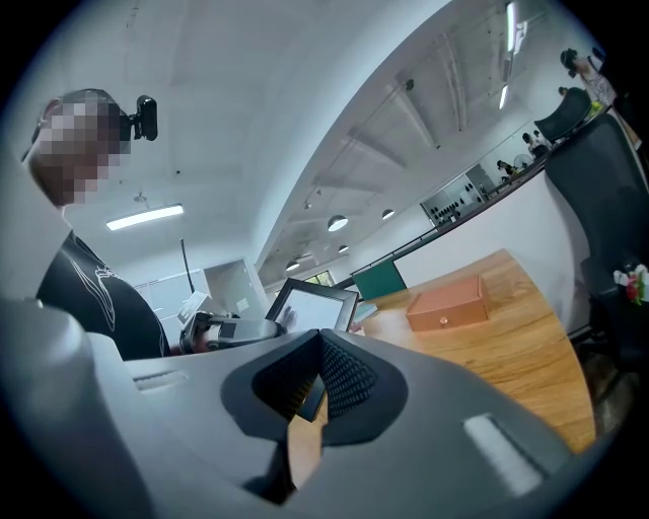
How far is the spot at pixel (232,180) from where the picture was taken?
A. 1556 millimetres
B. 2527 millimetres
B. 2527 millimetres
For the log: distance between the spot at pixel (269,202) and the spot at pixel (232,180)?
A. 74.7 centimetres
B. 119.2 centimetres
B. 119.2 centimetres
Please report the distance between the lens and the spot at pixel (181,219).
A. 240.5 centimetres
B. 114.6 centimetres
A. 240.5 centimetres
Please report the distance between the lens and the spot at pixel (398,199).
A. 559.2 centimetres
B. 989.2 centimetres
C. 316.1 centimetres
A. 559.2 centimetres
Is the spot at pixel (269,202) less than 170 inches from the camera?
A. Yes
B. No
A. Yes
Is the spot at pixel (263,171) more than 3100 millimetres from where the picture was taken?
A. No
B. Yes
A. No
